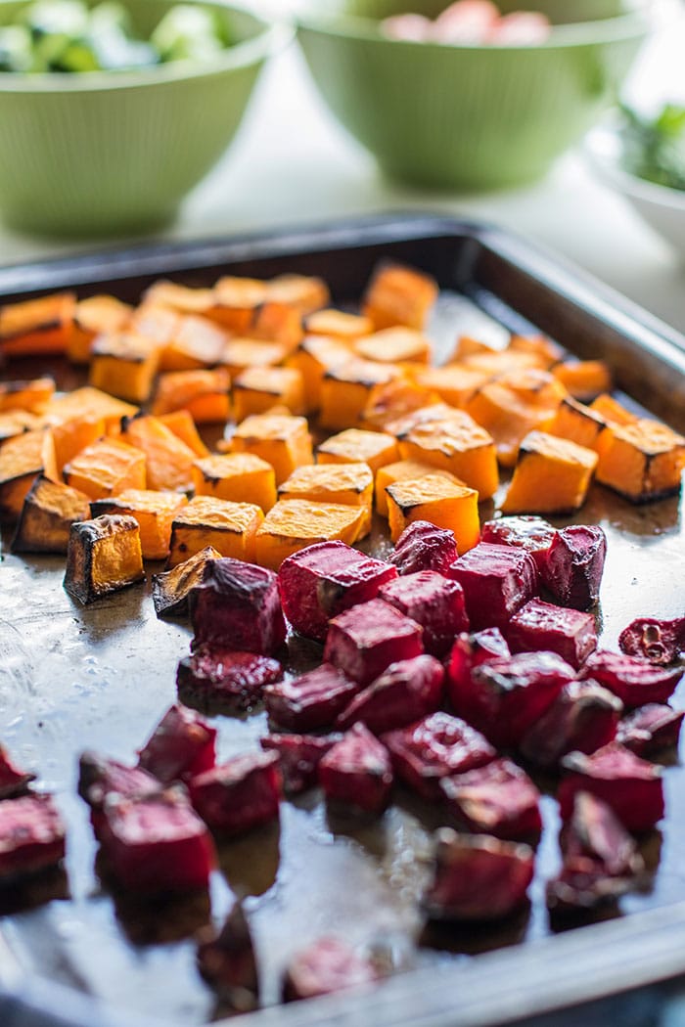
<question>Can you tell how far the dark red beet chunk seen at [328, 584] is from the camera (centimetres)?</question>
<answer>38.2 centimetres from the camera.</answer>
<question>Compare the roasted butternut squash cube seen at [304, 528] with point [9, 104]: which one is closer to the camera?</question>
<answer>The roasted butternut squash cube seen at [304, 528] is nearer the lens.</answer>
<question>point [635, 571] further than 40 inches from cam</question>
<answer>No.</answer>
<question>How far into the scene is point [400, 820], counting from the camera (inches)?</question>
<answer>Roughly 13.5 inches.</answer>
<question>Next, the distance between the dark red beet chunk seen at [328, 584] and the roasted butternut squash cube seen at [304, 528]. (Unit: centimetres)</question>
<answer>Best guess: 3.4 centimetres.</answer>
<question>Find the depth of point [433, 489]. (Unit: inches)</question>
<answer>It's about 16.6 inches away.</answer>
